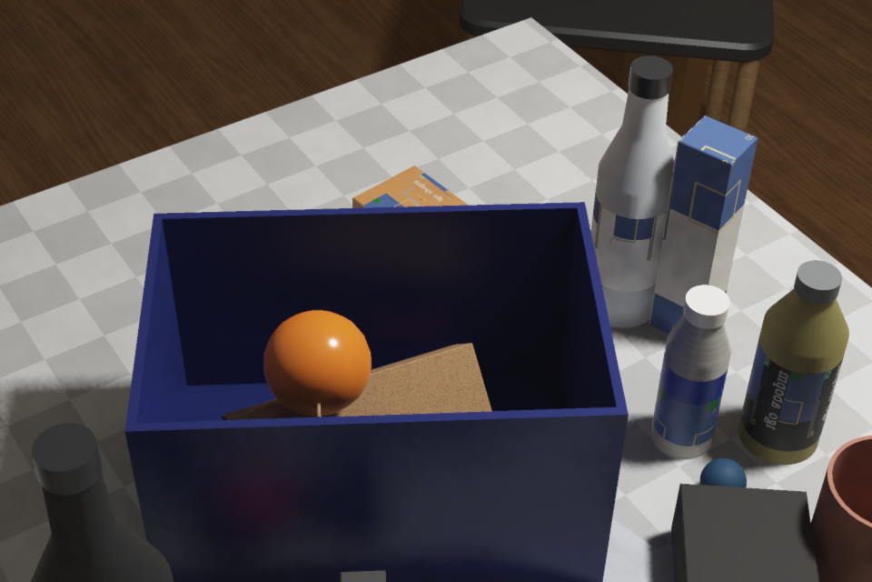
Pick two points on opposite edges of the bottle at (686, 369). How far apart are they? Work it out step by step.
True size ≈ 4.5 cm
Edges: (662, 365), (725, 378)
Size in the image = √((725 - 662)² + (378 - 365)²) = 64 px
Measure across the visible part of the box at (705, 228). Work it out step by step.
True size ≈ 5.8 cm
Edges: (664, 220), (737, 234)
Size in the image = √((737 - 664)² + (234 - 220)²) = 74 px
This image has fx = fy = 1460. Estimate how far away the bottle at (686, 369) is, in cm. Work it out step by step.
Distance = focal length · true size / size in the image = 1460 · 4.5 / 64 = 102.7 cm
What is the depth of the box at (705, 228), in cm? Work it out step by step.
Distance = focal length · true size / size in the image = 1460 · 5.8 / 74 = 114.4 cm
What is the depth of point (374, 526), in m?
0.94
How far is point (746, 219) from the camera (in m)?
1.28
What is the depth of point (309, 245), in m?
1.03
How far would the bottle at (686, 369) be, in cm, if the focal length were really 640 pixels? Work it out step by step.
Distance = focal length · true size / size in the image = 640 · 4.5 / 64 = 45.0 cm
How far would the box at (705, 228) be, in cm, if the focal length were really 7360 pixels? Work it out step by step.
Distance = focal length · true size / size in the image = 7360 · 5.8 / 74 = 576.9 cm
